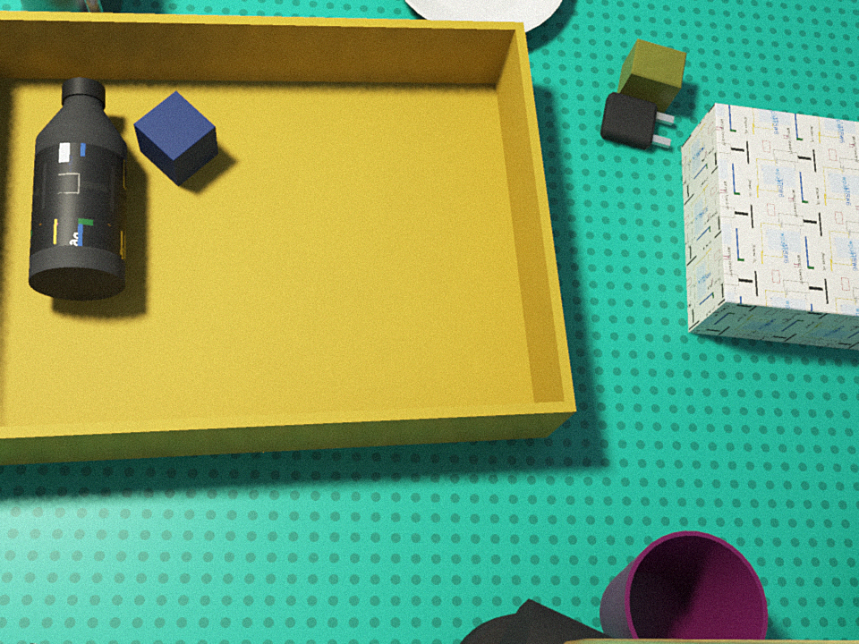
The estimated depth of the cube at (176, 138) from the camera is 27.8 inches.
From where the picture was taken, the plug at (633, 122) is about 31.6 inches away.
In camera coordinates, the bottle at (79, 199) has a depth of 25.9 inches.
Straight-line distance, the plug at (633, 122) to the cube at (176, 138): 14.1 inches.
Comparing how far the block at (652, 73) and the spot at (91, 191) are from the camera, the farther is the block at (652, 73).
